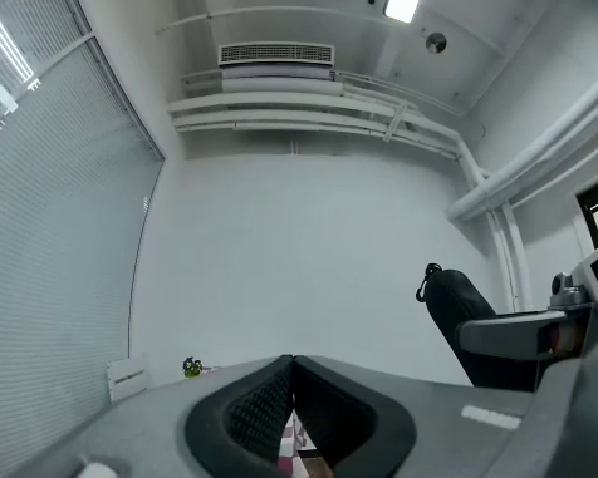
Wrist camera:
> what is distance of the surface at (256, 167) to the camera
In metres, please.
1.71
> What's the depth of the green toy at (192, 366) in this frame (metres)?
0.70
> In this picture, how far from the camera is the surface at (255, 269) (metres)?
1.34
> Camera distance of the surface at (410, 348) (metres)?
1.21
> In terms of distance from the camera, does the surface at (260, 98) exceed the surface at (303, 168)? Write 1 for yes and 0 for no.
0
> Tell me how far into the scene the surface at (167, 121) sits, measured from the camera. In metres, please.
1.31
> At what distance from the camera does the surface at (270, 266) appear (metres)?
1.36
